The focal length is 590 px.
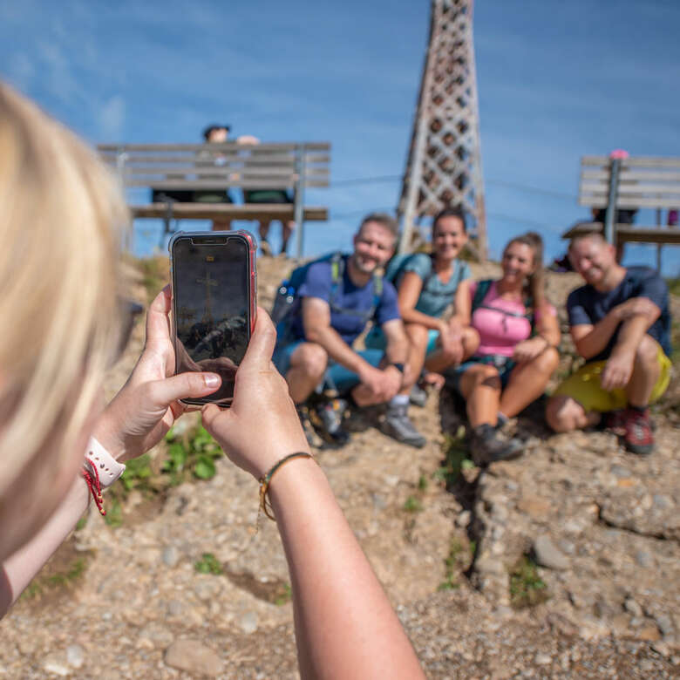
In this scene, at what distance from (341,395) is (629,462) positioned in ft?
7.32

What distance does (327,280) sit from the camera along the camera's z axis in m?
4.33

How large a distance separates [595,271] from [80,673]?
13.8ft

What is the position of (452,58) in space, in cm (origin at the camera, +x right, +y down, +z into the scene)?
(271, -679, 1430)

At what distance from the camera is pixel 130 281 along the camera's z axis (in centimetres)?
91

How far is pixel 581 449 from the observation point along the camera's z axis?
14.6ft

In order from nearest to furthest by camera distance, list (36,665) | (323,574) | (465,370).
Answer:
(323,574) → (36,665) → (465,370)

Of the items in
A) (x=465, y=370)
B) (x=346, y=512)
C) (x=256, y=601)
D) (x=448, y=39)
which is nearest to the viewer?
(x=256, y=601)

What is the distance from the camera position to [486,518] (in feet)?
12.8

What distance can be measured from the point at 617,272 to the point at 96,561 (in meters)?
4.19

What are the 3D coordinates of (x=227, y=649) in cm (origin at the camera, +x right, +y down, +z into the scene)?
(-56, 154, 294)

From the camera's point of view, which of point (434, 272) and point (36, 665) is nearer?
point (36, 665)

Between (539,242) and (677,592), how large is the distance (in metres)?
2.87

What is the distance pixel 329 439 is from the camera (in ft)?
15.5

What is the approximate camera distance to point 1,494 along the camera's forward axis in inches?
26.2

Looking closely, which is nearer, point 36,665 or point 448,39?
point 36,665

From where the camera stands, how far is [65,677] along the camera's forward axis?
2643 mm

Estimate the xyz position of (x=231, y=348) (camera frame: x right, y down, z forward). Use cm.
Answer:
(-26, 2, 141)

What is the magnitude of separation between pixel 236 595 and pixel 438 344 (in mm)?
2553

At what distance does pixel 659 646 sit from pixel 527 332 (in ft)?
8.46

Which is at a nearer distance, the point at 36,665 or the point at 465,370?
the point at 36,665

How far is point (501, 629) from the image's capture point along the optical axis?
3096 millimetres

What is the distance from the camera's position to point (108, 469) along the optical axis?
4.39 feet
